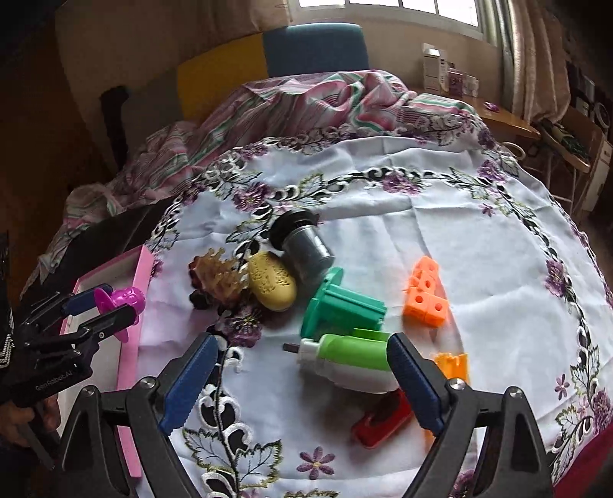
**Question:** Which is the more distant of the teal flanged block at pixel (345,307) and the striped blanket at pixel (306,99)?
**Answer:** striped blanket

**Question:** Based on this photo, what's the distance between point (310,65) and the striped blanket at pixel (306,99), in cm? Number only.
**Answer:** 41.3

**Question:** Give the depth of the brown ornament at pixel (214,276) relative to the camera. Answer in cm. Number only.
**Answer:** 21.0

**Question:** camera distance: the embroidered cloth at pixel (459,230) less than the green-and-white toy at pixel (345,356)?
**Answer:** no

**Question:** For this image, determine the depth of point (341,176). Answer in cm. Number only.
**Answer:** 34.2

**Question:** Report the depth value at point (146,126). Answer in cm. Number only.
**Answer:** 73.5

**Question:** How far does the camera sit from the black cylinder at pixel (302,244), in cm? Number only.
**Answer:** 22.2

